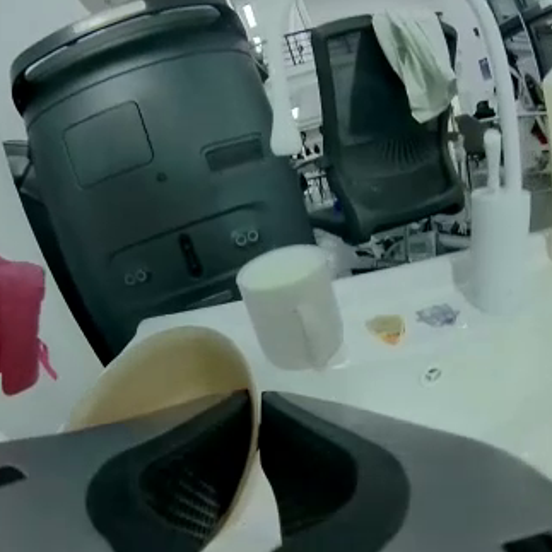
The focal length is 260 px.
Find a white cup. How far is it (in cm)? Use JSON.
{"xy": [291, 305], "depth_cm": 19.7}
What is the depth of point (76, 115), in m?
0.395
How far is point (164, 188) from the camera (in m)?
0.458
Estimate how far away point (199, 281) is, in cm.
51.6
